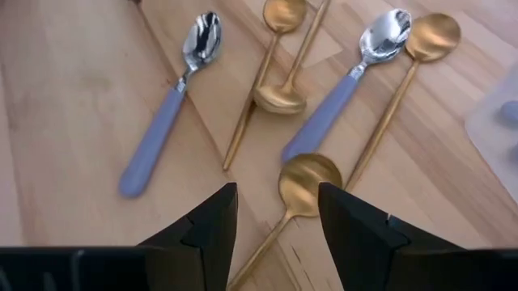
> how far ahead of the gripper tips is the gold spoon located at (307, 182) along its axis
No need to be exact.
Looks like 43 mm.
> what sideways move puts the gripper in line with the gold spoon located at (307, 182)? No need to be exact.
19 mm to the right or so.
